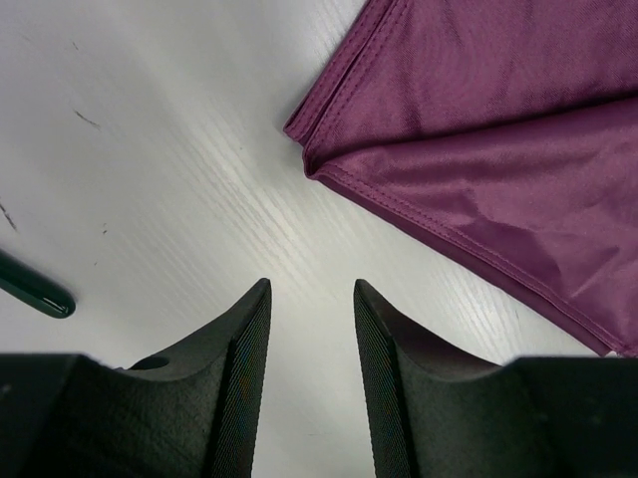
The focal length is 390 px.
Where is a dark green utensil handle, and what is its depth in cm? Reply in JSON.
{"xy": [38, 291], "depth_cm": 19.9}
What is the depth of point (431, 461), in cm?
6.1
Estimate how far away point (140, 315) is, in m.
0.22
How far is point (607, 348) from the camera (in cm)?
24.5
